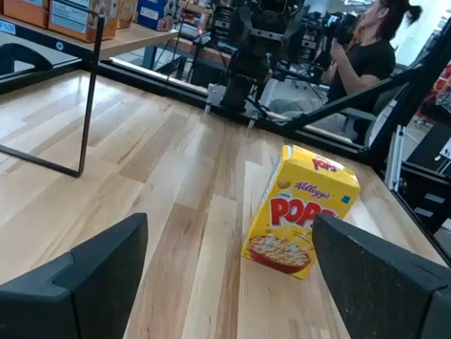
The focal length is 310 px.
State the lateral offset of the box at (x=313, y=189) with respect to the gripper tips. -> 8.8 centimetres right.
What is the distance between the camera and the box at (x=313, y=189)? -> 28.5 centimetres.
